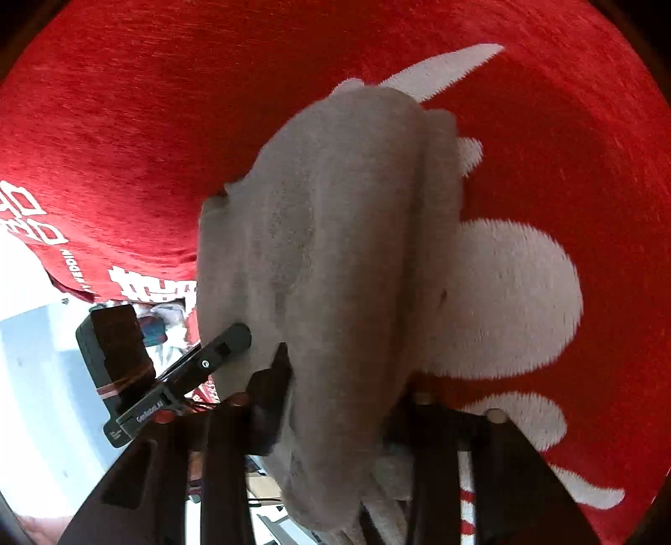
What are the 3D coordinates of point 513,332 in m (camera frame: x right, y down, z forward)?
(0.072, 0.021, 0.082)

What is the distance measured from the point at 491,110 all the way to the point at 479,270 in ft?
0.234

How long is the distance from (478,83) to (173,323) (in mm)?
979

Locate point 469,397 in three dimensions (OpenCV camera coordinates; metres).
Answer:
(0.063, 0.054, 0.096)

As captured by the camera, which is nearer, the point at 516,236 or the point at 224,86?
the point at 516,236

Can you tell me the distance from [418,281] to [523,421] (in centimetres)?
8.1

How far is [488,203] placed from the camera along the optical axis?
0.087 metres

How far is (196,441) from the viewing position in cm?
7.2

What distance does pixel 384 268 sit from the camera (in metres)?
0.089

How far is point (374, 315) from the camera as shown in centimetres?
9.0

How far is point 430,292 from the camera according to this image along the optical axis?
0.330ft

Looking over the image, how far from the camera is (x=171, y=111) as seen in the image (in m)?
0.126

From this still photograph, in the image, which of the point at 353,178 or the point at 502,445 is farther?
the point at 353,178

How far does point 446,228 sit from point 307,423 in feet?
0.315

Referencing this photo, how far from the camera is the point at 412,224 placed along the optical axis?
0.094 meters

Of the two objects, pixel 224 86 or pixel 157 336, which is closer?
pixel 224 86

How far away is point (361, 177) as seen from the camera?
0.088 meters

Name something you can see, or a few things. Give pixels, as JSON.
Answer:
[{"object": "red cloth", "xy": [566, 125]}]
